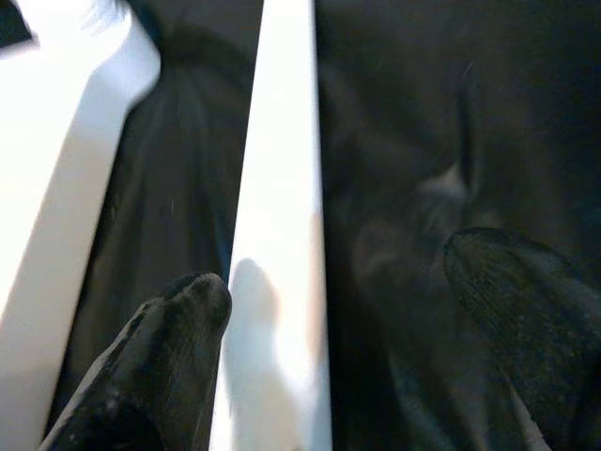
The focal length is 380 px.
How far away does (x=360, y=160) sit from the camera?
16.8cm

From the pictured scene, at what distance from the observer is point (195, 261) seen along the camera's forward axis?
0.549 feet

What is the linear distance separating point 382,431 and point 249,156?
0.367ft

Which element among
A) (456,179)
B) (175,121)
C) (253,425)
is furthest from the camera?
(175,121)

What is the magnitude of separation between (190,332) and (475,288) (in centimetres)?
6.3

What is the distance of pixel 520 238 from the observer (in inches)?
3.28

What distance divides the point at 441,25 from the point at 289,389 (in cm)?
18.8

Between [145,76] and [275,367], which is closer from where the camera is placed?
[275,367]

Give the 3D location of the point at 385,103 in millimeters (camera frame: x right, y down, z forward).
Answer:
(39, -56, 179)

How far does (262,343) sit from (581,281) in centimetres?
8.4

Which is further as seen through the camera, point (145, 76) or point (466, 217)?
point (145, 76)

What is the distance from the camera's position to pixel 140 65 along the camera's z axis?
21.6cm

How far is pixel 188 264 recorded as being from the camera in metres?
0.168

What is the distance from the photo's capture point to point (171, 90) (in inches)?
8.77

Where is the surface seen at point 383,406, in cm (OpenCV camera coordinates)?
(2.6, 5.8, 11.9)

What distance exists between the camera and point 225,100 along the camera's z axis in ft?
0.695

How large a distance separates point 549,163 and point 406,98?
67 mm

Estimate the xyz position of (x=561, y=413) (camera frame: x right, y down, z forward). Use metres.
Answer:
(0.043, 0.031, 0.062)

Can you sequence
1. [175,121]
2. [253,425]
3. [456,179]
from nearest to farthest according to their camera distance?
1. [253,425]
2. [456,179]
3. [175,121]

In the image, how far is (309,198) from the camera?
143 millimetres

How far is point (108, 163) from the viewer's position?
20.0 centimetres

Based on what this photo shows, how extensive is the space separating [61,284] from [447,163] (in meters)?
0.174
